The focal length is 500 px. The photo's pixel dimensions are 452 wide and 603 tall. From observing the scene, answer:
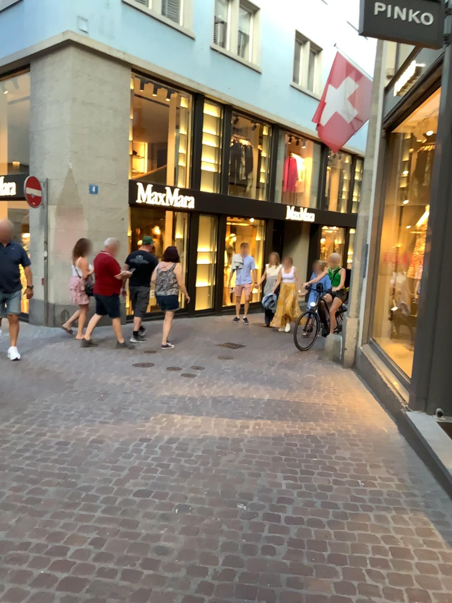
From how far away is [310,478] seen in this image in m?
3.17

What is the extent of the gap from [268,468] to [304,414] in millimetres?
1314

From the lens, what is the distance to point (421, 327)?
4.11 metres

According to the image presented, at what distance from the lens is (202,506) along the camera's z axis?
2732 millimetres

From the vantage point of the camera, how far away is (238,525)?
2.55m

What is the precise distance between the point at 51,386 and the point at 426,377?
3446mm

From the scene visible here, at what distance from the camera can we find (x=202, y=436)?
3869 mm

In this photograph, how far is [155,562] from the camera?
87.0 inches

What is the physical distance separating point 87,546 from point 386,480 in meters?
1.86

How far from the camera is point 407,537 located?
2.51m

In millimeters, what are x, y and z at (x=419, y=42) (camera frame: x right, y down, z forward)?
(1451, -1888, 3773)

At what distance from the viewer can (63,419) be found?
13.3ft

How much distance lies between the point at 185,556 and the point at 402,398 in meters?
2.90

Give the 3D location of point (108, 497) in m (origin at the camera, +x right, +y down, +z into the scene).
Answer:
(-0.65, 1.12, 2.79)

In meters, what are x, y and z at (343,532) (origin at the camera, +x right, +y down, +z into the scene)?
(0.59, 1.19, 2.52)

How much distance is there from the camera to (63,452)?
11.1 feet
